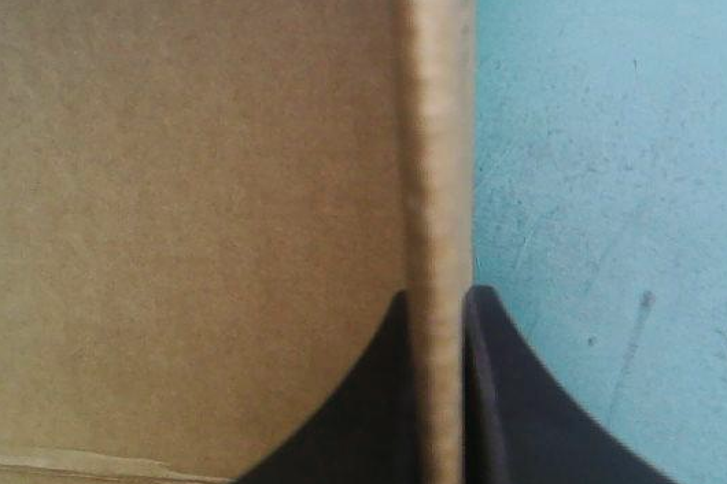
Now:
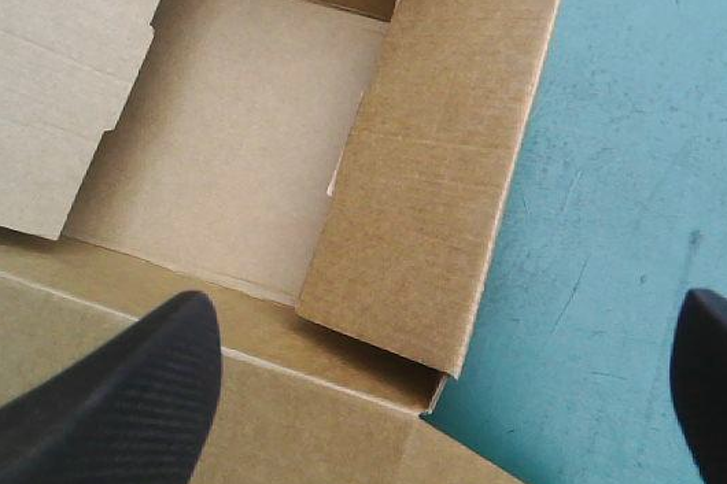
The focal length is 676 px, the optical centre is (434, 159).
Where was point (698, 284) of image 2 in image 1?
[648, 348]
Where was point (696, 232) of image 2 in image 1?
[647, 294]
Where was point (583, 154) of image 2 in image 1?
[536, 213]
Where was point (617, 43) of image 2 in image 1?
[574, 103]
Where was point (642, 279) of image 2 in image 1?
[591, 340]
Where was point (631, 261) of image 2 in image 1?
[580, 322]
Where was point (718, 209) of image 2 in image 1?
[671, 270]
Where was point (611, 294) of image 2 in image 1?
[558, 355]
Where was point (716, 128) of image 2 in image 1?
[672, 188]
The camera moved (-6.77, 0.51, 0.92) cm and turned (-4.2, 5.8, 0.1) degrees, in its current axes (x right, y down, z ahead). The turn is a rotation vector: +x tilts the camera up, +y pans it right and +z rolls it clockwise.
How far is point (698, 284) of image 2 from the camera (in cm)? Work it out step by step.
Match in image 1: (648, 348)
Lens distortion: small
With the camera's turn undone = (648, 348) rotated by (4.2, -5.8, -0.1) degrees = (572, 291)
Shift in x = 572 - 698 = -126 px
Pixels from centre = 572 - 434 = 138 px
Depth = (focal length * move right - pixels from centre * move ahead) / shift = (676 * (-6.77) - 138 * 0.92) / (-126) = (-4576.52 - 126.96) / (-126) = -4703.48 / (-126) = 37.3 cm
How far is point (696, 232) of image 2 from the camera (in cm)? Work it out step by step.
Match in image 1: (647, 294)
Lens distortion: small
With the camera's turn undone = (647, 294) rotated by (4.2, -5.8, -0.1) degrees = (572, 240)
Shift in x = 572 - 696 = -124 px
Pixels from centre = 572 - 434 = 138 px
Depth = (focal length * move right - pixels from centre * move ahead) / shift = (676 * (-6.77) - 138 * 0.92) / (-124) = (-4576.52 - 126.96) / (-124) = -4703.48 / (-124) = 37.9 cm
